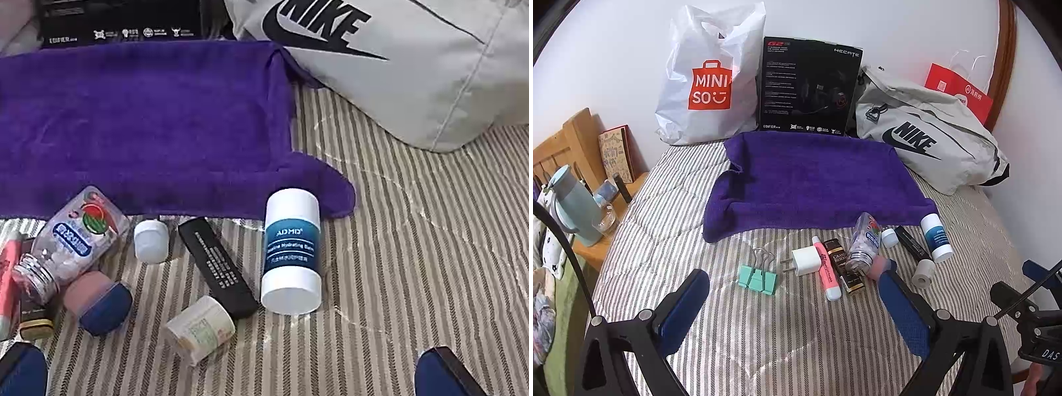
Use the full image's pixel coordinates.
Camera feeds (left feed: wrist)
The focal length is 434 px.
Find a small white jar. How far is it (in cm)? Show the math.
Location: (200, 329)
Opposite edges: (175, 347), (226, 312)
Apparent size = √((226 − 175)² + (347 − 312)²) = 62 px
Real size ≈ 3.4 cm
Depth = focal length × real size / apparent size = 434 × 3.4 / 62 = 23.8 cm
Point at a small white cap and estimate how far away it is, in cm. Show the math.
Location: (151, 239)
Opposite edges: (150, 220), (154, 264)
Apparent size = √((154 − 150)² + (264 − 220)²) = 44 px
Real size ≈ 3.0 cm
Depth = focal length × real size / apparent size = 434 × 3.0 / 44 = 29.6 cm
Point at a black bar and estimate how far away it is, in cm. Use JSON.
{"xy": [218, 268], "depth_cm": 27.2}
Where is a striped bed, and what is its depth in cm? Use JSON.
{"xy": [470, 252], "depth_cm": 28.7}
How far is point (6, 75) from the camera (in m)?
0.423
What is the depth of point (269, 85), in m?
0.382
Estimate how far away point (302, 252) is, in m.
0.252
